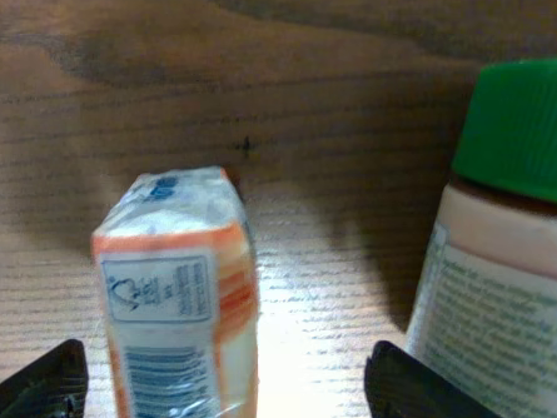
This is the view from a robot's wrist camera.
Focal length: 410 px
fingertips → the barcode @ (x=174, y=399) (centimeters): 2
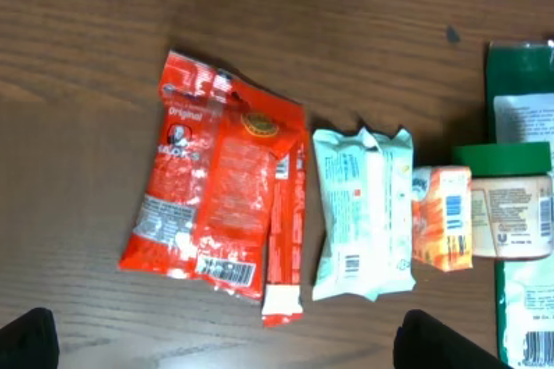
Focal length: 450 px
fingertips → the green-lidded jar @ (x=512, y=187) (centimeters): 30
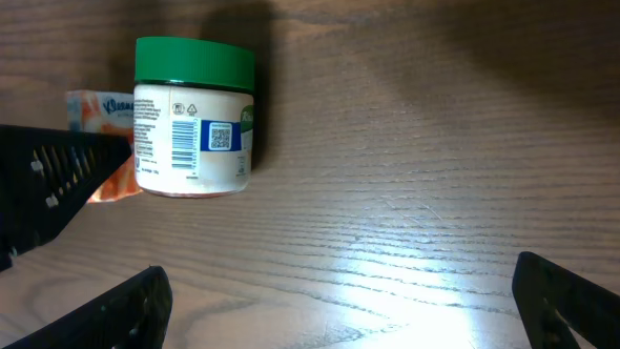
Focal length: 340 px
fingertips → the barcode @ (x=185, y=128) (centimeters): 12
